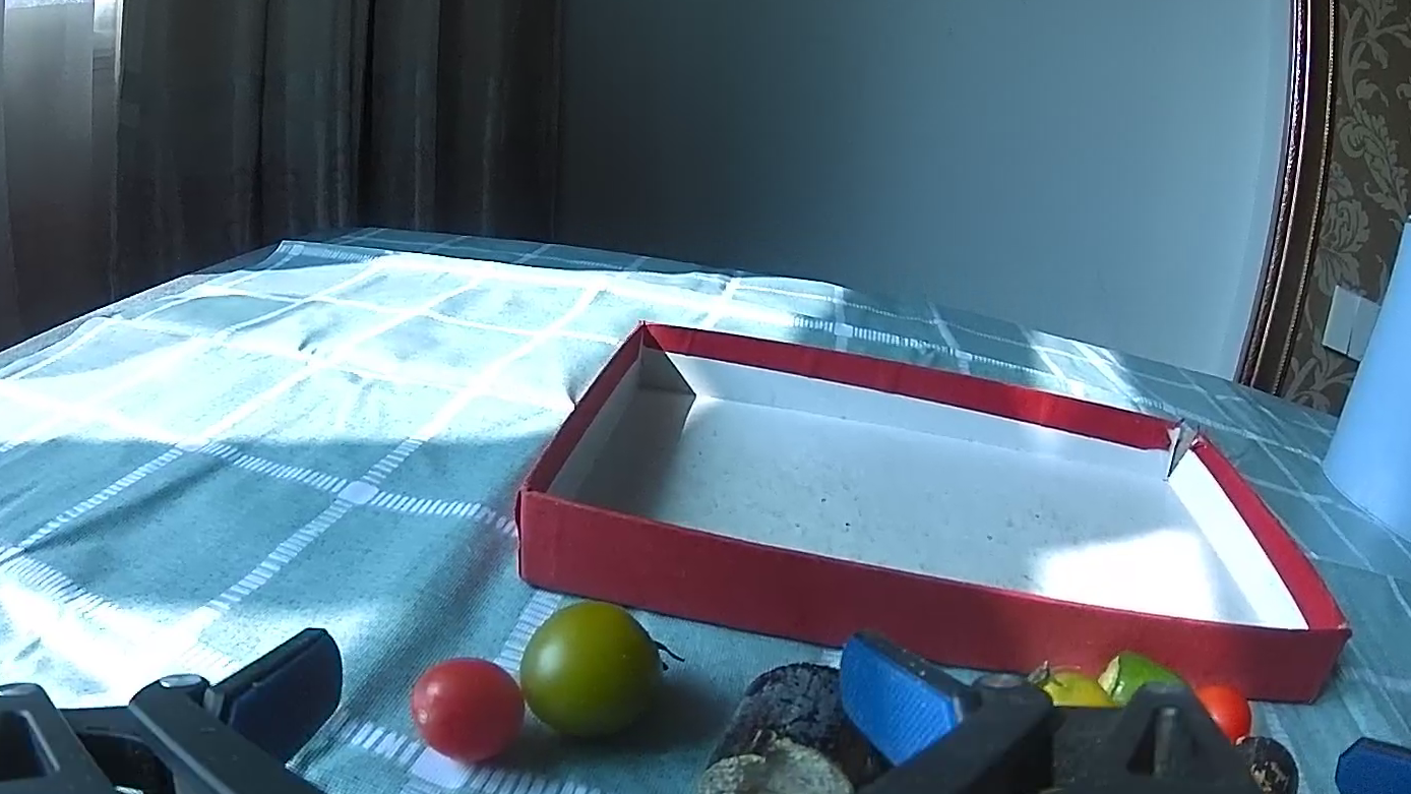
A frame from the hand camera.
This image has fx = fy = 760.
Operator: To approach the red tomato at 463,704, should a gripper at the image's centre head right or left in the picture?
Options: left | right
Robot: left
Operator: The red tomato at 463,704 would fall on which page of a book spread, right or left, if the image is printed as-is?
Options: right | left
Robot: left
